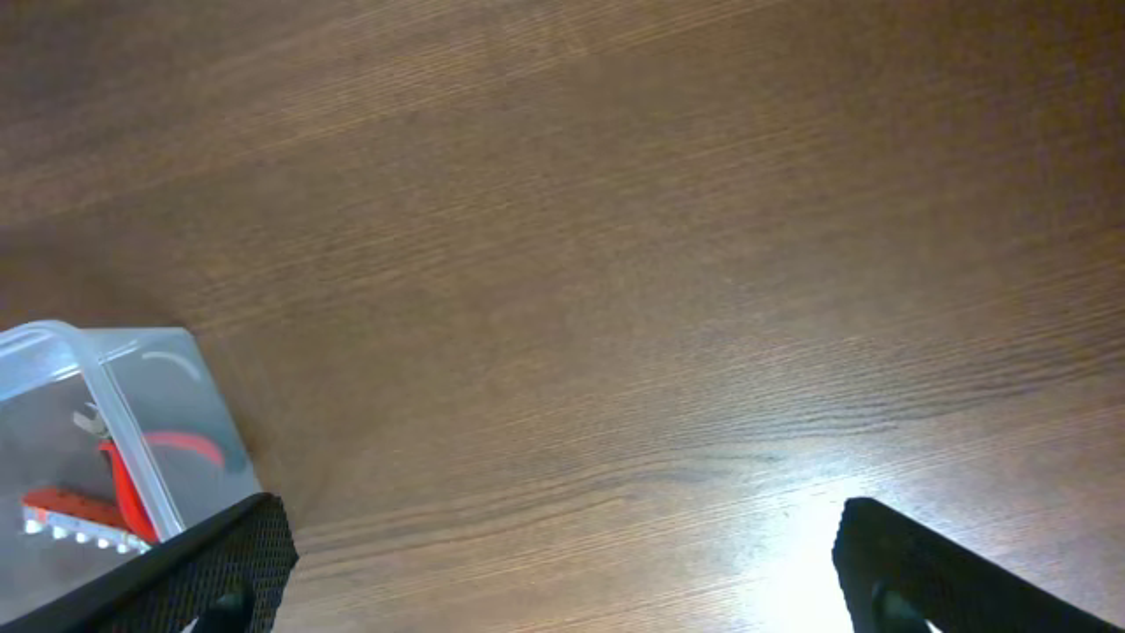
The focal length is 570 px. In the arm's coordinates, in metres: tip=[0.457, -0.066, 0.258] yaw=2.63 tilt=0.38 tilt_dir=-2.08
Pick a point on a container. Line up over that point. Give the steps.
Container: pixel (118, 380)
Where the gripper would land: (559, 349)
Error right in the image ≈ -0.215 m
Error up in the image ≈ -0.007 m
Image right, in the arm's axes = (cos(yaw), sin(yaw)) = (cos(2.63), sin(2.63)) = (-0.872, 0.490)
Image up, in the arm's axes = (-sin(yaw), cos(yaw)) = (-0.490, -0.872)
Move = error right × image right + error up × image up = -0.215 × (-0.872, 0.490) + (-0.007) × (-0.490, -0.872) = (0.191, -0.099) m
Target = tip + move = (0.457, -0.066) + (0.191, -0.099) = (0.648, -0.165) m
Length of the move = √(0.191² + (-0.099)²) = 0.215 m
Lined up before moving (within 0.02 m)? 0.215 ≥ 0.02, so no
